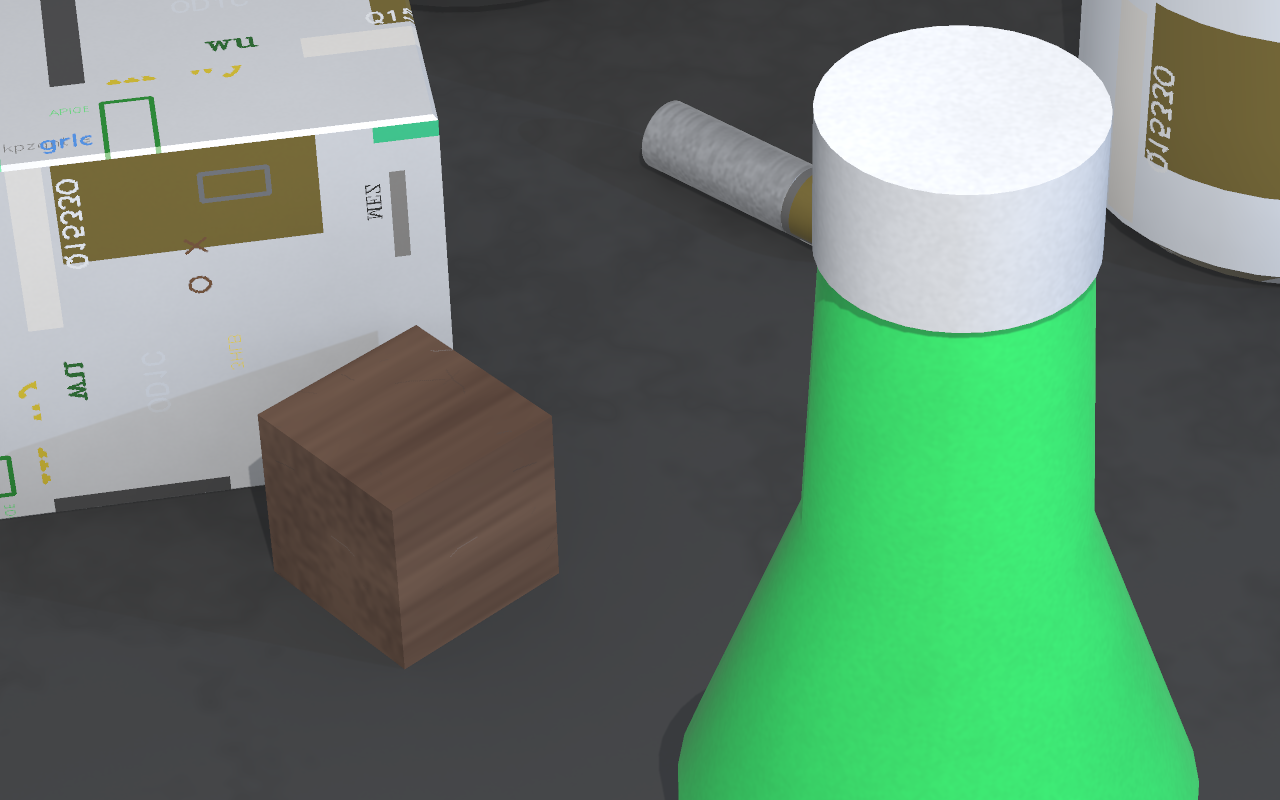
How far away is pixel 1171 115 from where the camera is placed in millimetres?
727

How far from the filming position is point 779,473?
27.73 inches

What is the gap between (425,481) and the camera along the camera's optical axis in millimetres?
649

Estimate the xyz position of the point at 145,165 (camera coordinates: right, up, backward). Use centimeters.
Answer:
(-8.4, 4.0, -65.6)

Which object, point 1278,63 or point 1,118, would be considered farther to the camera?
point 1278,63

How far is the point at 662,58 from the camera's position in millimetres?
811

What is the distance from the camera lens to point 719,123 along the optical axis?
767mm

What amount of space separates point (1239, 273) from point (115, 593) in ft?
0.734

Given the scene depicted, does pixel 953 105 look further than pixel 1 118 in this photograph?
No

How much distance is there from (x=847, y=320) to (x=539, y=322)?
349mm

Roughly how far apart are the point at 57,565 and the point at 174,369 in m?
0.041

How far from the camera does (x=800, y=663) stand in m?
0.420

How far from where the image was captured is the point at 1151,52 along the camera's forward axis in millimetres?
723

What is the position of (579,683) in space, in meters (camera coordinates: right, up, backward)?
(-0.010, -0.048, -0.662)

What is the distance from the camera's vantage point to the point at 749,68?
0.807 m

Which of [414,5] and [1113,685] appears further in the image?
[414,5]

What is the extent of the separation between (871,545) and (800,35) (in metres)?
0.419
